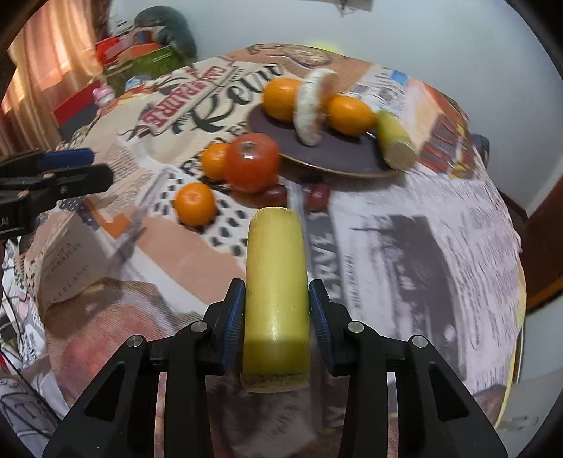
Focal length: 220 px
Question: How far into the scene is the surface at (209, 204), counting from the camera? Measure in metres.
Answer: That's 0.158 m.

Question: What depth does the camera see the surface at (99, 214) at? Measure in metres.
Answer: Roughly 0.165 m.

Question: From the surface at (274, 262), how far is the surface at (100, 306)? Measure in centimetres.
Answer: About 13.3 cm apart.

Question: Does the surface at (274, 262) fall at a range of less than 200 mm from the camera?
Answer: yes

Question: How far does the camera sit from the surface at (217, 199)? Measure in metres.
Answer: I'd estimate 0.185 m.

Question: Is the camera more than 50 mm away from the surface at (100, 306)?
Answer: yes

